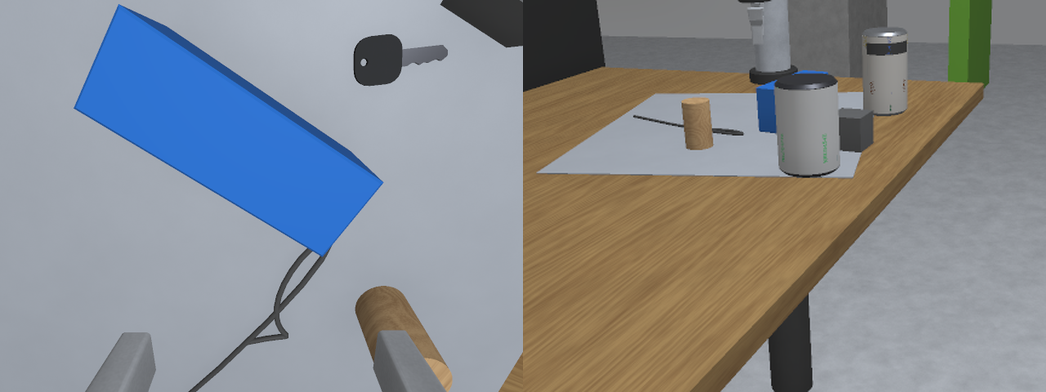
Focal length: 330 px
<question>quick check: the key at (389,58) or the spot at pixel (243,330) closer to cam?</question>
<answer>The key at (389,58).</answer>
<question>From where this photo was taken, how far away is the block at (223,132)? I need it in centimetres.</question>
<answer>13.5 centimetres.</answer>
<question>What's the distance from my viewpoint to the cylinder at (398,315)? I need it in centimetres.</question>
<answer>20.6 centimetres.</answer>
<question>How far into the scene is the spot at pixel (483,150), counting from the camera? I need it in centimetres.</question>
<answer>20.0 centimetres.</answer>
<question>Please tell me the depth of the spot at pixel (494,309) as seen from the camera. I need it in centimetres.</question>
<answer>24.0 centimetres.</answer>
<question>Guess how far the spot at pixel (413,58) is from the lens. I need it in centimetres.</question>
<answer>18.1 centimetres.</answer>
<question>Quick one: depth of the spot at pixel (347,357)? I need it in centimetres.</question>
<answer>25.9 centimetres.</answer>
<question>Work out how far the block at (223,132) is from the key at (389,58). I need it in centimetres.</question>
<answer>10.8 centimetres.</answer>
